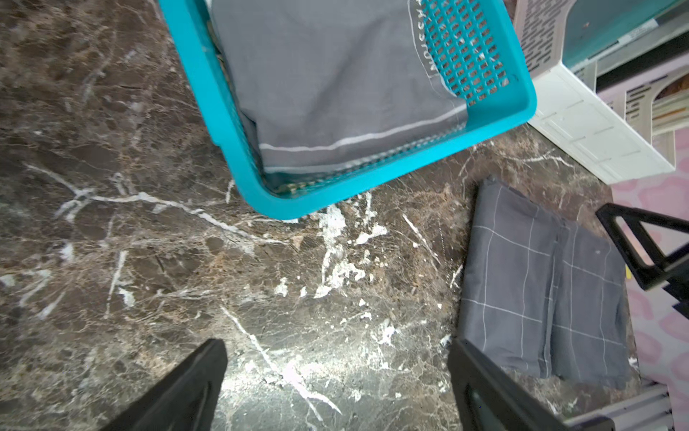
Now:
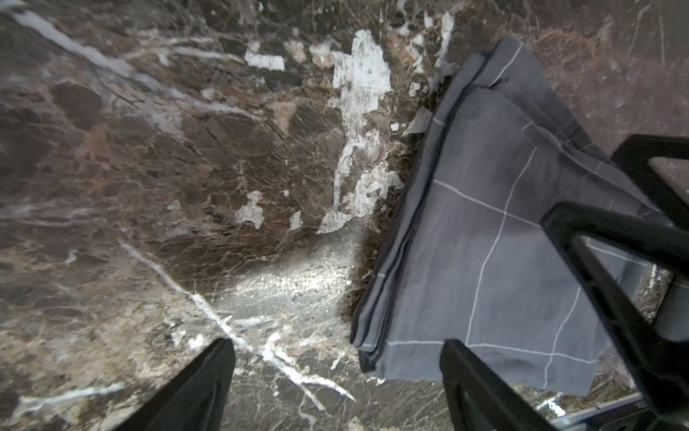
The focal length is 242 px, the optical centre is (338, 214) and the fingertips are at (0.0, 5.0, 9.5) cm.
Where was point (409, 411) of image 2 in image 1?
[380, 426]
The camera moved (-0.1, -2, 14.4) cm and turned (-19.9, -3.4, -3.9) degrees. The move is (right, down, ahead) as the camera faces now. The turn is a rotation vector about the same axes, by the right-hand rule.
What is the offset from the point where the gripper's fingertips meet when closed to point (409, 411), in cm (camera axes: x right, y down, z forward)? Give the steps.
In image 1: (380, 426)
Lens distortion: small
Corrected for the turn = (380, 426) rotated by (19.9, 3.4, 3.9) degrees = (376, 312)
Parallax in y = 312 - 411 = -99 px
Pixels from centre = 312 - 214 = 98 px
Depth = (focal length * move down - pixels from centre * move ahead) / parallax = (242 * (-2) - 98 * 14.4) / (-99) = (-484 - 1411.2) / (-99) = -1895.2 / (-99) = 19.1 cm
Right of the camera: about 5.7 cm
Down from the camera: about 14.6 cm
From the fingertips = (right, down, depth) - fingertips = (5.7, 14.6, 19.1) - (0.0, 5.0, 9.5) = (5.7, 9.6, 9.6) cm
Between the fingers? no
